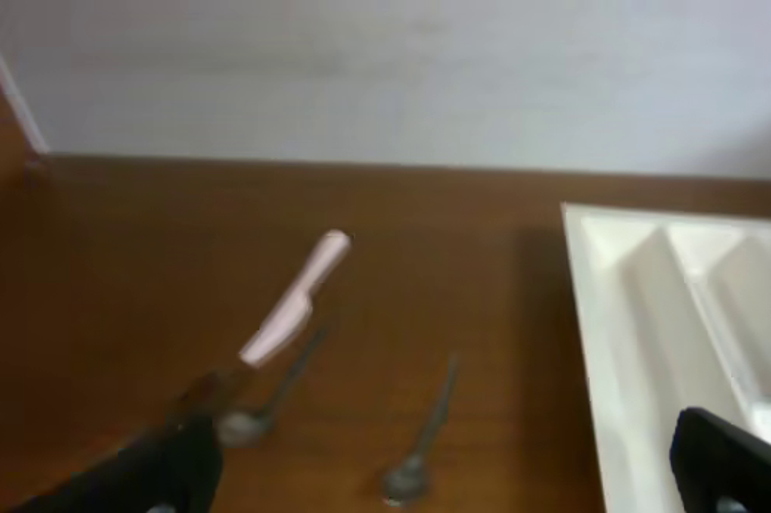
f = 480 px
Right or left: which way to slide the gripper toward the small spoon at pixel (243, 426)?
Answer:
left
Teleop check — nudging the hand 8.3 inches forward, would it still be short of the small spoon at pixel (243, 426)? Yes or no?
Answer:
No.
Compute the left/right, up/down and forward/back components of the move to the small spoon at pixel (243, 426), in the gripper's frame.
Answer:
Left by 5.3 inches, then down by 6.3 inches, then forward by 6.5 inches.
